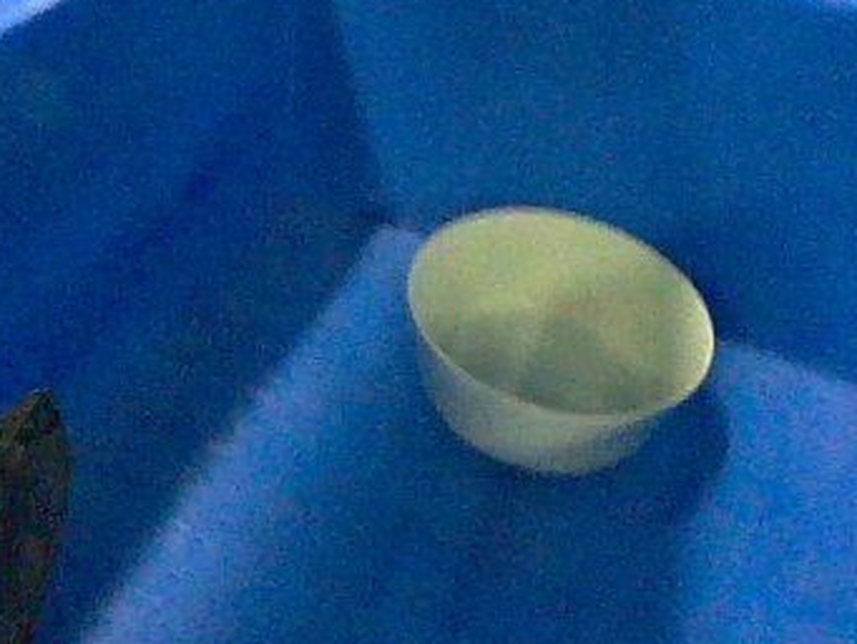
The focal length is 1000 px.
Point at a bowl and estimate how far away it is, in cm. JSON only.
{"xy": [559, 335], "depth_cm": 44.5}
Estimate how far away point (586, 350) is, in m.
0.439
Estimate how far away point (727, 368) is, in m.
0.443
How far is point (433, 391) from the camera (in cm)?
38.8
